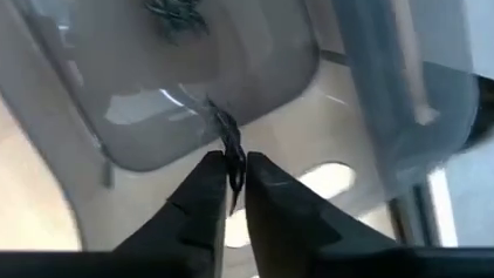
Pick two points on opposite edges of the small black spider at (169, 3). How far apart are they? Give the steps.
Actual size ≈ 2.4 cm
Opposite edges: (145, 5), (198, 2)
Apparent size = √((198 - 145)² + (5 - 2)²) = 53 px
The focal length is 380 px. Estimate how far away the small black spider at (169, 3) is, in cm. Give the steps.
Depth = focal length × actual size / apparent size = 380 × 2.4 / 53 = 17.2 cm
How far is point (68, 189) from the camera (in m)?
0.186
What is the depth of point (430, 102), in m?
0.189
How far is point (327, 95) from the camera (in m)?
0.204
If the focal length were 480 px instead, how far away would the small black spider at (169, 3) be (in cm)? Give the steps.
Depth = focal length × actual size / apparent size = 480 × 2.4 / 53 = 21.7 cm
